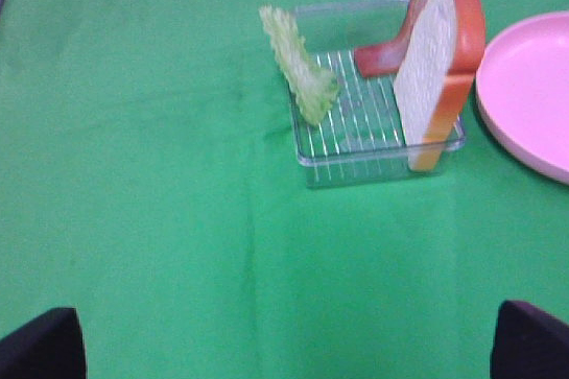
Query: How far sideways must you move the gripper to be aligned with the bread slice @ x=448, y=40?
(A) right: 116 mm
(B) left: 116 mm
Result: (A) right: 116 mm
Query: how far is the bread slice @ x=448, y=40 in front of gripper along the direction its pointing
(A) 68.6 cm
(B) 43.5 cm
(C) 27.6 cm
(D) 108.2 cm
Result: (C) 27.6 cm
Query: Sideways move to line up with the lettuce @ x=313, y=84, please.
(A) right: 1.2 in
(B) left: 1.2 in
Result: (A) right: 1.2 in
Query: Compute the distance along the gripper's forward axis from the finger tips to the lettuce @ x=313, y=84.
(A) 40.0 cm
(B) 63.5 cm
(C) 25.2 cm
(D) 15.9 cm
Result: (A) 40.0 cm
